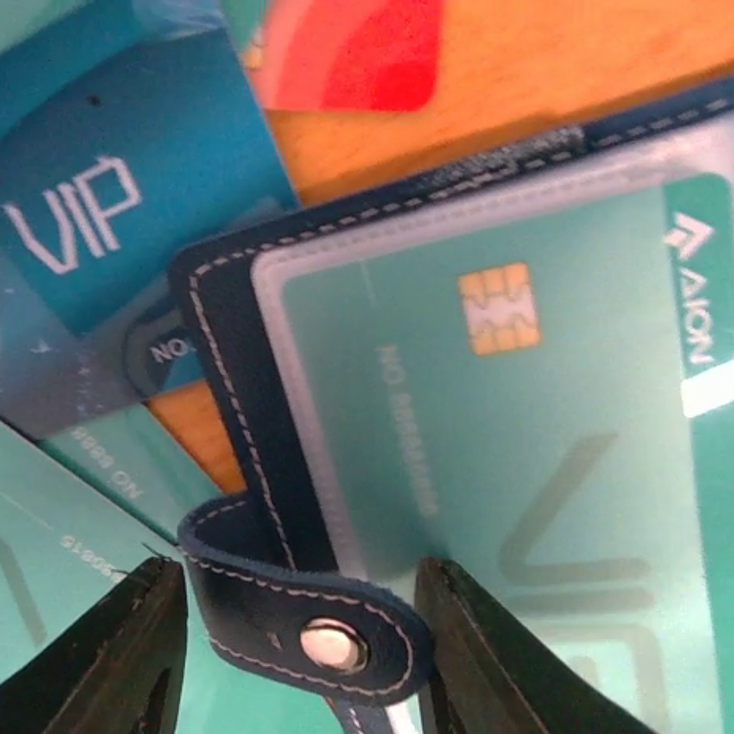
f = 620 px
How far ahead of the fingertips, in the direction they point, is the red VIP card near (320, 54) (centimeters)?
1.8 cm more.
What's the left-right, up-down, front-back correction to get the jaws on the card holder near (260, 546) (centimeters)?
The move is 0.6 cm left, 0.3 cm up and 0.7 cm forward.
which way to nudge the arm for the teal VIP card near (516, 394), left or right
Looks like right.
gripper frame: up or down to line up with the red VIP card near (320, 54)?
In the gripper's own frame, pointing straight at the red VIP card near (320, 54) requires the gripper to move up.
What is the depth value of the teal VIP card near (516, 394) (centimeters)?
Maybe 8.0 cm.
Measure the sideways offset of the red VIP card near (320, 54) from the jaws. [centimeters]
Looks like 0.2 cm right.
